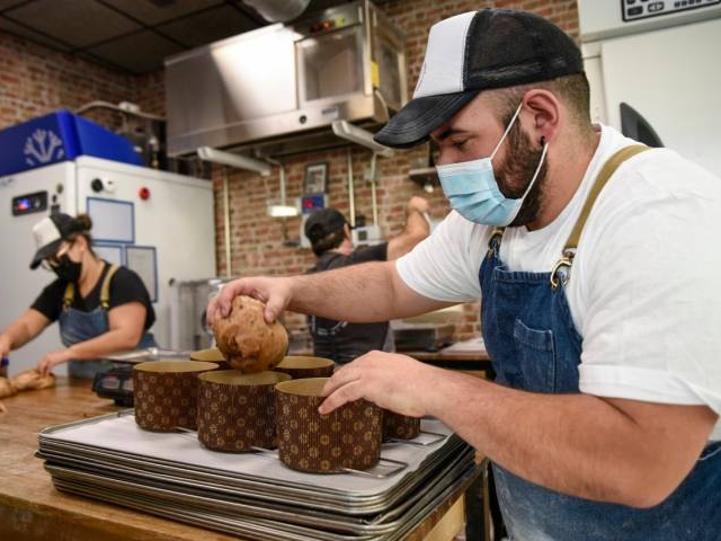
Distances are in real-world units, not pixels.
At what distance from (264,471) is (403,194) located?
3928mm

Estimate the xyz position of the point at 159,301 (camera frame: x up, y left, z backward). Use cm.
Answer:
(-26, 170, -480)

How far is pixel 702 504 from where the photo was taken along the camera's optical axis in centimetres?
95

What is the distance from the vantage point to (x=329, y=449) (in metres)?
0.87

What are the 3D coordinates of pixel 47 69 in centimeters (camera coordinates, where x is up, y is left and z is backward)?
(186, 290, -521)

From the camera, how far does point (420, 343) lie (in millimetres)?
3814

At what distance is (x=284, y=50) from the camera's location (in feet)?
14.4

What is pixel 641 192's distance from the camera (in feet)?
2.91

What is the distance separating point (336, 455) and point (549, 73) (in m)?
0.74

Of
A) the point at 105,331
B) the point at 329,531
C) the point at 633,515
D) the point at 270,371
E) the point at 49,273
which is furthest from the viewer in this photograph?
the point at 49,273

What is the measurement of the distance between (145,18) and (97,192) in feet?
5.25

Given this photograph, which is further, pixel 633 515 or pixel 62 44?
pixel 62 44

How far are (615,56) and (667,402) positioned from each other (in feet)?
7.13

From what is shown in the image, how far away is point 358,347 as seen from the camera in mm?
2985

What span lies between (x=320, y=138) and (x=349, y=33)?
2.77 feet

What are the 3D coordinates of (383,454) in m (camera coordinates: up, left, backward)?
(-0.31, -0.04, -0.97)

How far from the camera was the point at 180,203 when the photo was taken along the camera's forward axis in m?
5.10

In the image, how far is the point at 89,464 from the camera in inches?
38.9

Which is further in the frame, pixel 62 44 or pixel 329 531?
pixel 62 44

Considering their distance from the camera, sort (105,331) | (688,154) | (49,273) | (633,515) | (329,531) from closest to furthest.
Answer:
(329,531), (633,515), (688,154), (105,331), (49,273)

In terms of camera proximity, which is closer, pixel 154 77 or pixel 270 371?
pixel 270 371

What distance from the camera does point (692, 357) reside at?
29.4 inches

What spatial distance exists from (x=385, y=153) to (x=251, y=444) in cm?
388
